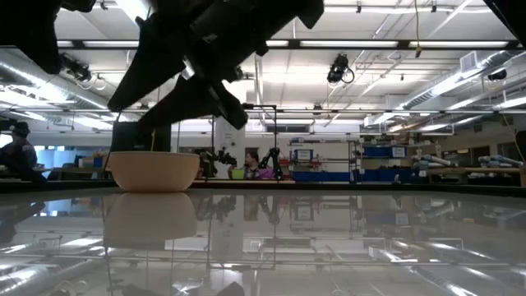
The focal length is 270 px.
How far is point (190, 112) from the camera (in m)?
0.257
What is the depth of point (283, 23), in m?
0.262
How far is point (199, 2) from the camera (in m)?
0.247
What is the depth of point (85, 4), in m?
0.342
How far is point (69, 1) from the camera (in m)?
0.333
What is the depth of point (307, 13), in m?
0.272
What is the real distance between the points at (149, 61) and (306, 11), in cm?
16.0
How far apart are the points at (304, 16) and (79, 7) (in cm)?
29.1
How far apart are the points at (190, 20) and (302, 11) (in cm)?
11.4
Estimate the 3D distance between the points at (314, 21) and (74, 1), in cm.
29.8
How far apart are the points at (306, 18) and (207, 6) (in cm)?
10.1
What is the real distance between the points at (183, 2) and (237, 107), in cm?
11.8
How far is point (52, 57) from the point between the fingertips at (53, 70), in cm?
1.4
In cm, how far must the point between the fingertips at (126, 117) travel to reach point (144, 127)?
1.7
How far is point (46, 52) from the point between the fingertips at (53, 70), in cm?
1.9
